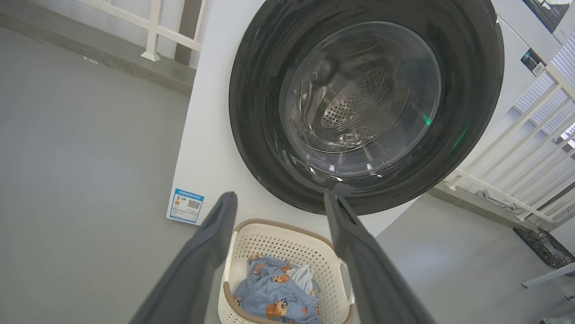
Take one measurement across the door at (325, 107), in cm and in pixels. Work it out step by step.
Actual span: about 44.4 cm
Endpoints: (229, 107), (494, 107)
Apparent span = 494 - 229 = 265 px
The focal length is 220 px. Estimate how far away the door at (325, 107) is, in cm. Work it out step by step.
Distance = focal length * actual span / apparent span = 220 * 44.4 / 265 = 36.9 cm
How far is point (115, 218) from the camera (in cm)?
49.6
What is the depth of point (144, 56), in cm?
104.3
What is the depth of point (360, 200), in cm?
48.3
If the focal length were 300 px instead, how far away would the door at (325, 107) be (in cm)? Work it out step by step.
Distance = focal length * actual span / apparent span = 300 * 44.4 / 265 = 50.3 cm
